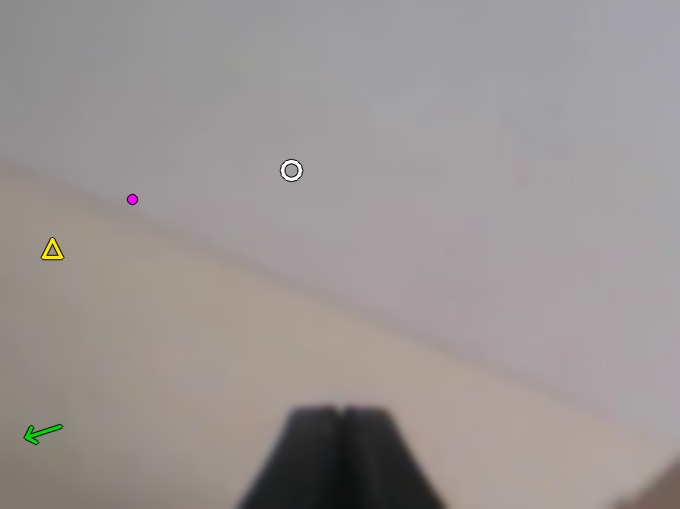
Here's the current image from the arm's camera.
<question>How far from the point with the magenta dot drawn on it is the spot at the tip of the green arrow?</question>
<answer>0.19 m.</answer>
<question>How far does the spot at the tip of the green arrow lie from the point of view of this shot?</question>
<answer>0.37 m.</answer>
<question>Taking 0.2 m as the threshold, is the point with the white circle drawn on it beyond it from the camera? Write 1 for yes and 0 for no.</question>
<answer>1</answer>
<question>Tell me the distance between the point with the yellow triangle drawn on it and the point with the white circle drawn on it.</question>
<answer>0.14 m.</answer>
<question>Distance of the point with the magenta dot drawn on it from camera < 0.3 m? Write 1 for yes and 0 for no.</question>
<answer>0</answer>
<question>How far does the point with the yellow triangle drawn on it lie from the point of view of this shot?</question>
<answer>0.48 m.</answer>
